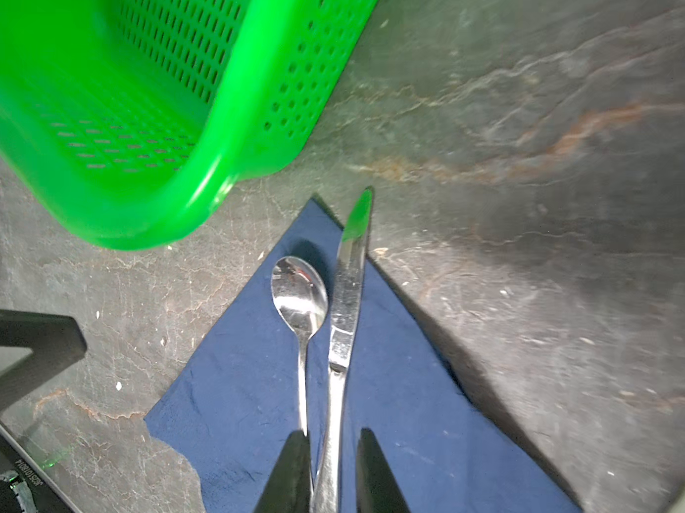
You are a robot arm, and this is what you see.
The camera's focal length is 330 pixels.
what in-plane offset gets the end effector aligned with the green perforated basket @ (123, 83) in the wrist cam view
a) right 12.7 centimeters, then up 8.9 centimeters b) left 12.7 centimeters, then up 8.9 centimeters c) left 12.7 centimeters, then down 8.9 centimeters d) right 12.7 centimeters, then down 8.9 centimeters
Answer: b
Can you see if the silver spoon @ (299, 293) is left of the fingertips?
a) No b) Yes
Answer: b
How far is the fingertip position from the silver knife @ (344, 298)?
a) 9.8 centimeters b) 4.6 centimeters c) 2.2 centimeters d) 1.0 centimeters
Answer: a
